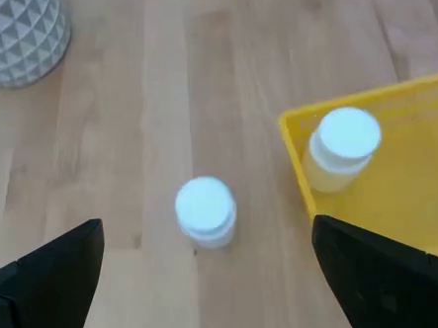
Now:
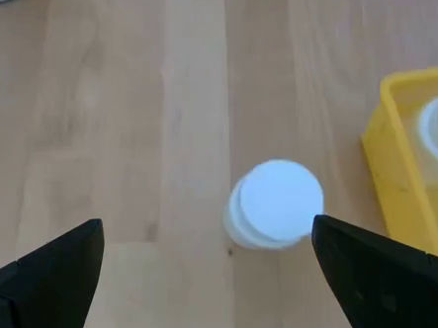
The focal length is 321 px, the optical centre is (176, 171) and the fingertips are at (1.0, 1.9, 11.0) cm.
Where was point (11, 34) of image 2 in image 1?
[36, 106]
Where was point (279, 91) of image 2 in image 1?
[229, 128]
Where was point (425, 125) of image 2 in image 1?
[312, 145]
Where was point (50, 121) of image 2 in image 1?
[63, 165]
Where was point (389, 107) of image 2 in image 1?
[284, 134]
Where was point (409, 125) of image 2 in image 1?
[307, 146]
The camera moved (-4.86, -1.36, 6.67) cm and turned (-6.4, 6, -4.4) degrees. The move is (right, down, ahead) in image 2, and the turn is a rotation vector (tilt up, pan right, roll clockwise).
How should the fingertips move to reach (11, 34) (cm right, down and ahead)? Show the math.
Match in image 1: (36, 106)
Lens distortion: small
With the camera's turn undone = (36, 106) rotated by (6.4, -6, 4.4) degrees = (-4, 50)
Parallax in y = 50 - 34 = 16 px
Pixels from centre = 50 - 171 = -121 px
Depth = (focal length · move down - pixels from centre · move ahead) / parallax = (321 · (-1.36) - (-121) · 6.67) / 16 = (-436.56 - (-807.07)) / 16 = 370.51 / 16 = 23.2 cm
Right of the camera ≈ -12.1 cm
Down from the camera ≈ -10.0 cm
Offset = (right, down, depth) - fingertips = (-12.1, -10.0, 23.2) - (1.0, 1.9, 11.0) = (-13.1, -11.9, 12.2) cm
Between the fingers? no
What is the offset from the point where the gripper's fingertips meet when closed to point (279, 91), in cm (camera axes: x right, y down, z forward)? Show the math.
Match in image 1: (229, 128)
Lens distortion: small
With the camera's turn undone = (229, 128) rotated by (6.4, -6, 4.4) degrees = (200, 95)
Parallax in x = 200 - 279 = -79 px
Pixels from centre = 200 - 176 = 24 px
Depth = (focal length · move right - pixels from centre · move ahead) / parallax = (321 · (-4.86) - 24 · 6.67) / (-79) = (-1560.06 - 160.08) / (-79) = -1720.14 / (-79) = 21.8 cm
Right of the camera = (x - centre x) · depth / focal length = (279 - 176) · 21.8 / 321 = 7.0 cm
Down from the camera = (y - centre y) · depth / focal length = (91 - 171) · 21.8 / 321 = -5.4 cm
Offset = (right, down, depth) - fingertips = (7.0, -5.4, 21.8) - (1.0, 1.9, 11.0) = (6.0, -7.3, 10.8) cm
Between the fingers? no
